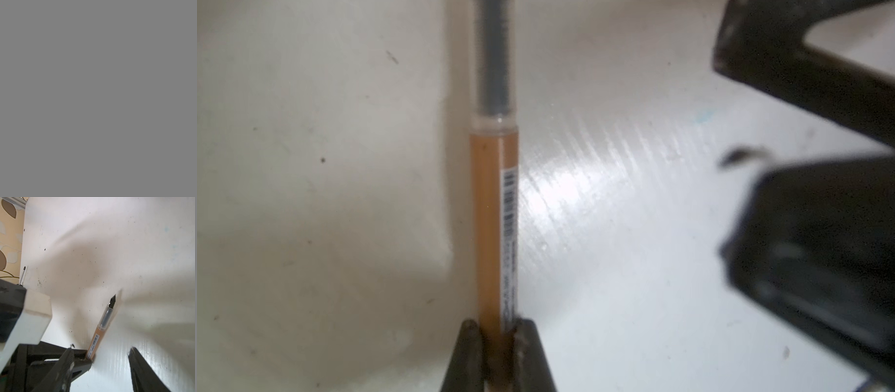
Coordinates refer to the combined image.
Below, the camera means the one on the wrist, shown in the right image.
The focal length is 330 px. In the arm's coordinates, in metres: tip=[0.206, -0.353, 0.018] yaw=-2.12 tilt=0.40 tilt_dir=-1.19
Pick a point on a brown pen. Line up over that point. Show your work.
Brown pen: pixel (493, 216)
Going straight down, the gripper lands at: (496, 342)
Gap right in the picture ~ -0.002 m
Gap up in the picture ~ 0.038 m
Picture right, in the arm's axes = (cos(yaw), sin(yaw)) = (cos(-2.12), sin(-2.12)) = (-0.522, -0.853)
Picture up, in the arm's axes = (-sin(yaw), cos(yaw)) = (0.853, -0.522)
Move = gap right * picture right + gap up * picture up = -0.002 * (-0.522, -0.853) + 0.038 * (0.853, -0.522) = (0.033, -0.018) m
Goal = tip + move = (0.206, -0.353) + (0.033, -0.018) = (0.239, -0.371) m
Distance to move = sqrt(0.033**2 + (-0.018)**2) = 0.038 m
Lined up to begin with (within 0.02 m)? 0.038 >= 0.02, so no
